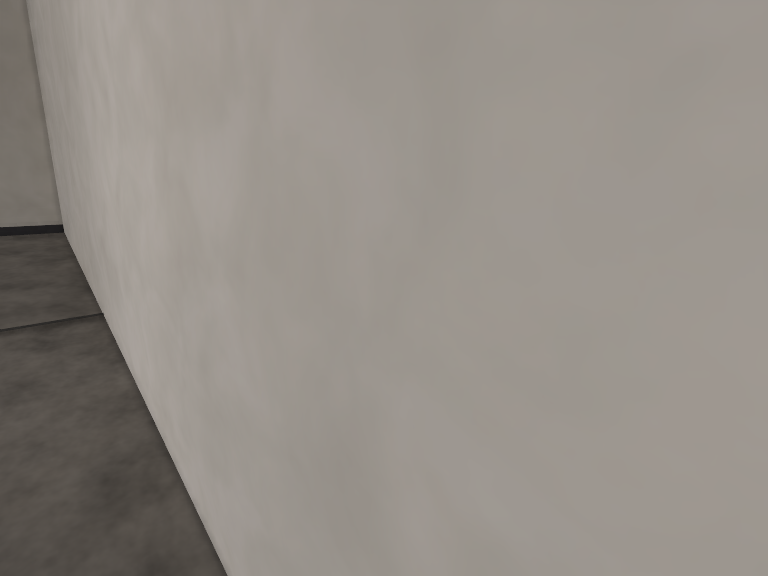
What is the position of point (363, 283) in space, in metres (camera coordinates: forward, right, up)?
(0.556, -0.027, 0.006)

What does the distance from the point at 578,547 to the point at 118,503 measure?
5.642 ft

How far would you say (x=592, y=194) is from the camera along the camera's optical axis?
1.047 ft

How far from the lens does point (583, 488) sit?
0.363 metres

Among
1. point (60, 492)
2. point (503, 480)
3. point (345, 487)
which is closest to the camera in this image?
point (503, 480)

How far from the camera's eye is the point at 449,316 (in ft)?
1.474

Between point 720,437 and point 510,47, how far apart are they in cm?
33.2

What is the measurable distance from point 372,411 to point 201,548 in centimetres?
124.9

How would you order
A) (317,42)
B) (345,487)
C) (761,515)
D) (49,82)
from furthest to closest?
1. (49,82)
2. (345,487)
3. (317,42)
4. (761,515)

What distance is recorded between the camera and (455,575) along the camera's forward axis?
0.508 meters

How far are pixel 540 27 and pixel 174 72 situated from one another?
947 millimetres

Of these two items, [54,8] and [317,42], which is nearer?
[317,42]

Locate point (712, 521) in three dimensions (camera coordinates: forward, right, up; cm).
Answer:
(29.3, 23.0, -16.3)

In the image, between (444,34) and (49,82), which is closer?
(444,34)

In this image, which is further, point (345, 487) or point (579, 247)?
point (345, 487)

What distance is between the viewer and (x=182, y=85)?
3.137ft

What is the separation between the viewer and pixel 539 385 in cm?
38.0

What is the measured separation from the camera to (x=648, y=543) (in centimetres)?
32.8

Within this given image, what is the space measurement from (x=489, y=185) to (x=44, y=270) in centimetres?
394.5

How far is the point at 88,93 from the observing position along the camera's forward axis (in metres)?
1.884

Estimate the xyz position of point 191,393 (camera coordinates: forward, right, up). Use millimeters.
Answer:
(1332, -612, -336)

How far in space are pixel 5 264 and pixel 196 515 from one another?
301.3 cm

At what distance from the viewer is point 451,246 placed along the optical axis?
1.417 ft
